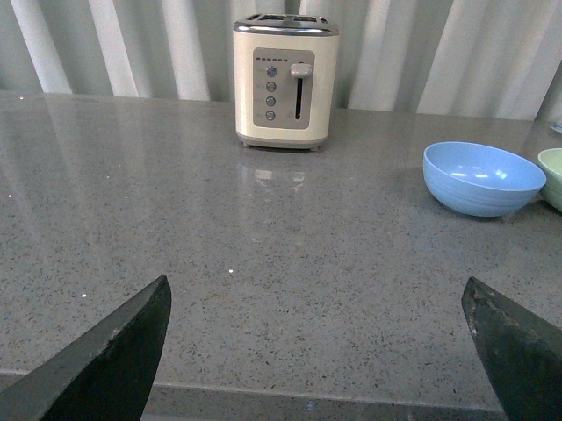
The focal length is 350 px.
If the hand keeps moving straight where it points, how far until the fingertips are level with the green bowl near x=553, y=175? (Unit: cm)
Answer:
roughly 30.2 cm
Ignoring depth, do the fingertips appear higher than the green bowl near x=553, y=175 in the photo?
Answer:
no
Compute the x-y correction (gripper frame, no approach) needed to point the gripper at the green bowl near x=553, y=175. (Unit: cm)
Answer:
right: 31.5 cm, down: 9.5 cm
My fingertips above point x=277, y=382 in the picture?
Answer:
yes
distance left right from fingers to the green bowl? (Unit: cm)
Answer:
right: 31.5 cm
